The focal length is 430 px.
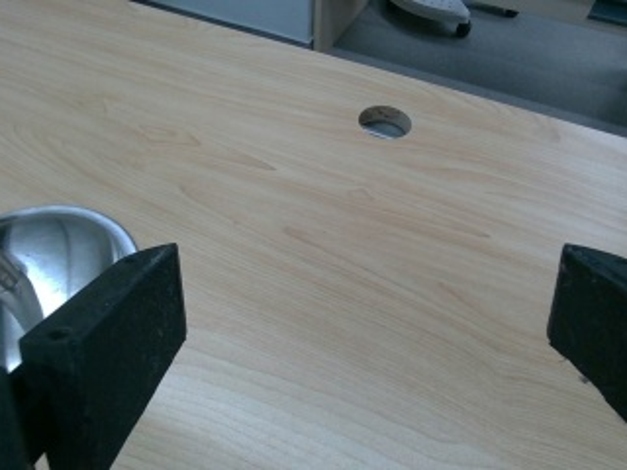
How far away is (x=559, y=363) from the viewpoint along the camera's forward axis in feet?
0.84

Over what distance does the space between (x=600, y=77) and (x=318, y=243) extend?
6.198 feet

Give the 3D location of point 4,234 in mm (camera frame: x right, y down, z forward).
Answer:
(-211, -1, 297)

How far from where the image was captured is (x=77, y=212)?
0.31 metres

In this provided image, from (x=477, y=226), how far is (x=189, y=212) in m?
0.22

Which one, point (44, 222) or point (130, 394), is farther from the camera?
point (44, 222)

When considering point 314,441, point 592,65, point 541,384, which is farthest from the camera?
point 592,65

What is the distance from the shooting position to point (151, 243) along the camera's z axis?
0.995ft

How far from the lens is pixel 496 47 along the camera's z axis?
1.75m

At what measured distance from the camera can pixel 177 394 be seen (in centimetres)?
24.1

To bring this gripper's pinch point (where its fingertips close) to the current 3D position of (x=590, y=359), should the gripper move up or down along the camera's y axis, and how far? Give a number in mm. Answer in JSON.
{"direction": "down", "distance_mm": 19}

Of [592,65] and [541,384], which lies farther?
[592,65]

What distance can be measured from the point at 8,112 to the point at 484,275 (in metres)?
0.42

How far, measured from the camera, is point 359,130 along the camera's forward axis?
1.272ft

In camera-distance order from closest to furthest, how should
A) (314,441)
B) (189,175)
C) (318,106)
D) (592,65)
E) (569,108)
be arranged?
(314,441) → (189,175) → (318,106) → (569,108) → (592,65)

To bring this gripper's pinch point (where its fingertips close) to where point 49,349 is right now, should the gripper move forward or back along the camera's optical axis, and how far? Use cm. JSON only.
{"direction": "back", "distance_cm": 5.2}

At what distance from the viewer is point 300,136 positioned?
1.251 ft

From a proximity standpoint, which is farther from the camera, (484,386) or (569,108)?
(569,108)

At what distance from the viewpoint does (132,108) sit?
0.40 meters

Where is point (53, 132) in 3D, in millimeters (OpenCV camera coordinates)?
(-223, -89, 373)

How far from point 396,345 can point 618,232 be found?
210mm

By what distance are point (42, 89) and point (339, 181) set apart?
30.0 centimetres

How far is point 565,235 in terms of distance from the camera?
32.0 cm

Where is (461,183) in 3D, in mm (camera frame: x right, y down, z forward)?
(124, -43, 351)

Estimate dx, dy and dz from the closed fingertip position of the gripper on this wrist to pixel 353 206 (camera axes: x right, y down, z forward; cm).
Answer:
(1.8, -2.8, 21.9)

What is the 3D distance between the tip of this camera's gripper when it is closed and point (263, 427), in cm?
15.9

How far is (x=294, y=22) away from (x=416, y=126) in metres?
1.32
